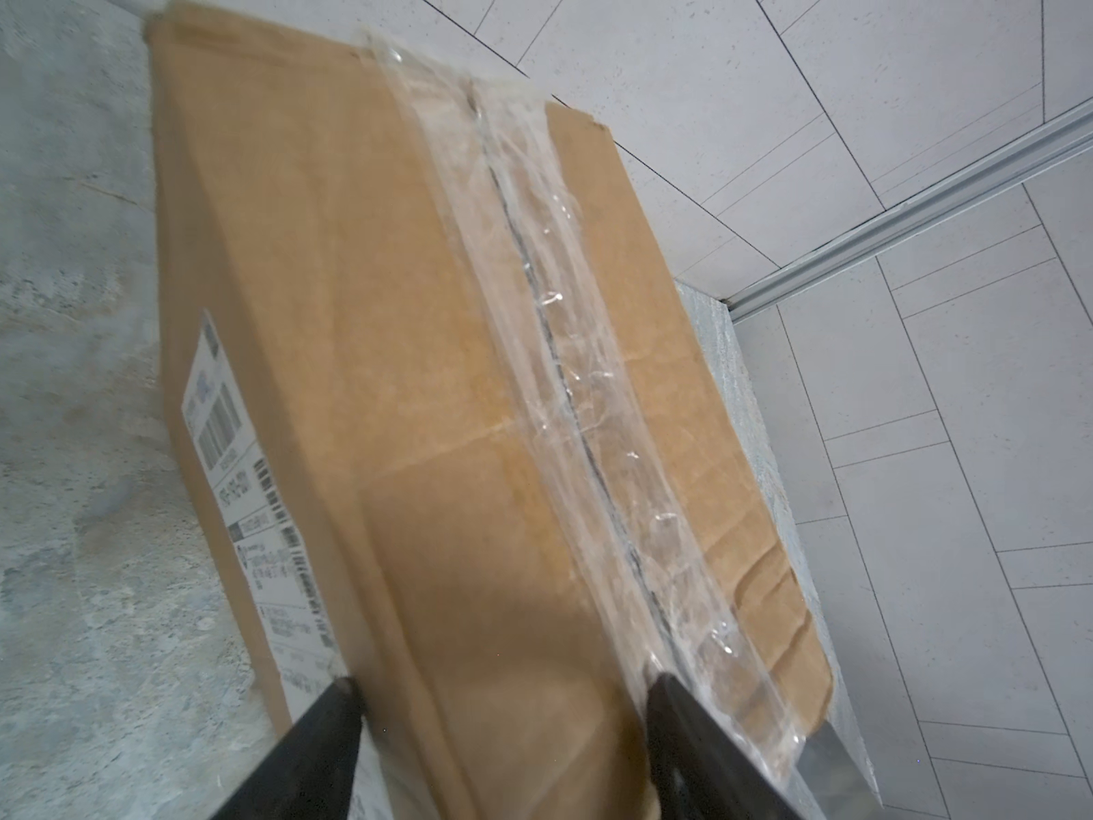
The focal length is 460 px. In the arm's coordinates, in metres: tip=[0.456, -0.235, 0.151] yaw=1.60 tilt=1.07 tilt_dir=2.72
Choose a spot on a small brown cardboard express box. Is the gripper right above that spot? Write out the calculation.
Small brown cardboard express box: pixel (340, 405)
Where the gripper would land: (498, 702)
Gap right in the image ≈ -0.045 m
Gap up in the image ≈ 0.044 m
Image right, in the arm's axes = (cos(yaw), sin(yaw)) = (cos(1.60), sin(1.60)) = (-0.029, 1.000)
Image up, in the arm's axes = (-sin(yaw), cos(yaw)) = (-1.000, -0.029)
Move = gap right * image right + gap up * image up = -0.045 * (-0.029, 1.000) + 0.044 * (-1.000, -0.029) = (-0.043, -0.046) m
Target = tip + move = (0.456, -0.235) + (-0.043, -0.046) = (0.413, -0.281) m
Distance to move = sqrt((-0.043)^2 + (-0.046)^2) = 0.063 m
Lined up (within 0.02 m)? 0.063 >= 0.02, so no
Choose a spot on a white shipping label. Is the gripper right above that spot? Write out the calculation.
White shipping label: pixel (258, 519)
Where the gripper would land: (498, 702)
Gap right in the image ≈ -0.045 m
Gap up in the image ≈ 0.035 m
Image right, in the arm's axes = (cos(yaw), sin(yaw)) = (cos(1.60), sin(1.60)) = (-0.029, 1.000)
Image up, in the arm's axes = (-sin(yaw), cos(yaw)) = (-1.000, -0.029)
Move = gap right * image right + gap up * image up = -0.045 * (-0.029, 1.000) + 0.035 * (-1.000, -0.029) = (-0.034, -0.046) m
Target = tip + move = (0.456, -0.235) + (-0.034, -0.046) = (0.422, -0.281) m
Distance to move = sqrt((-0.034)^2 + (-0.046)^2) = 0.057 m
Lined up (within 0.02 m)? 0.057 >= 0.02, so no
